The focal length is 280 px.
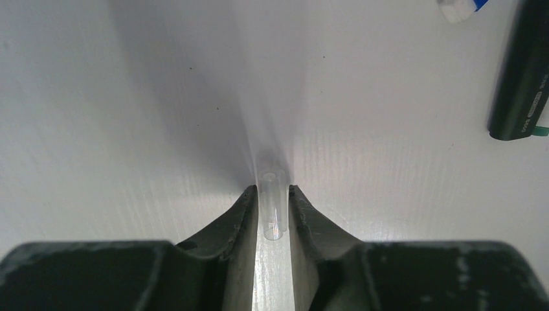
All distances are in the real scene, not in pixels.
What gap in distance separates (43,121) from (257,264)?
0.442 ft

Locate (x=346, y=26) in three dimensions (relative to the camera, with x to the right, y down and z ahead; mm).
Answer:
(32, -58, 123)

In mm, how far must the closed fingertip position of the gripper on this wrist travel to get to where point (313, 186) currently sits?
25

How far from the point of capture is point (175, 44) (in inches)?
4.47

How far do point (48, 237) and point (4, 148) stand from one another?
0.050 meters

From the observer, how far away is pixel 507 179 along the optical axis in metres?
0.187

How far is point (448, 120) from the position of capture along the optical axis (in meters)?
0.156

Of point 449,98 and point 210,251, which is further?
point 449,98

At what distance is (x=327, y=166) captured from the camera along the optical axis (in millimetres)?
154

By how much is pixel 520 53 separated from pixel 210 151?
0.163 metres

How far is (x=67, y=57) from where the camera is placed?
108 millimetres

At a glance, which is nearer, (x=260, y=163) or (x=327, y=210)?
(x=260, y=163)

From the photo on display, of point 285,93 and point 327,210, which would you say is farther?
point 327,210

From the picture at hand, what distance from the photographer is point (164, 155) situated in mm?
134

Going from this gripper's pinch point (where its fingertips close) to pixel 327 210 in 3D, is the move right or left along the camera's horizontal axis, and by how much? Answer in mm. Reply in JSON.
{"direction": "right", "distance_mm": 33}

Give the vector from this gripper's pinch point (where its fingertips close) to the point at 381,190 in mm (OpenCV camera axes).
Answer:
(66, 3, 20)

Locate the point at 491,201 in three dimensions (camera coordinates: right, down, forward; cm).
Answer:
(15.1, 3.1, 19.4)

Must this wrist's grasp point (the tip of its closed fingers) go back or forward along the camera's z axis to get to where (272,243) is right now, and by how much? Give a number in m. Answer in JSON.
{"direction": "forward", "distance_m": 0.022}

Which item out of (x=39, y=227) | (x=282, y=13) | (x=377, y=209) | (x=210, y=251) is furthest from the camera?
(x=377, y=209)

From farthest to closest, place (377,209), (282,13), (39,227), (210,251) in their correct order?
(377,209), (39,227), (282,13), (210,251)

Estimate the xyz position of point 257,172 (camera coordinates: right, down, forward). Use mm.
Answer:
(-9, 8, 147)

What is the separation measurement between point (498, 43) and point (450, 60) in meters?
0.027

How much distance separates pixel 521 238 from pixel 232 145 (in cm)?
24.3

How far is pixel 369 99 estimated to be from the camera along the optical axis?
141 millimetres

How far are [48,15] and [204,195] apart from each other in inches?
3.83

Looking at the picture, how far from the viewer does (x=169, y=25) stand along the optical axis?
110 mm

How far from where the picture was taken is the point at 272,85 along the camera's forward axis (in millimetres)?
129
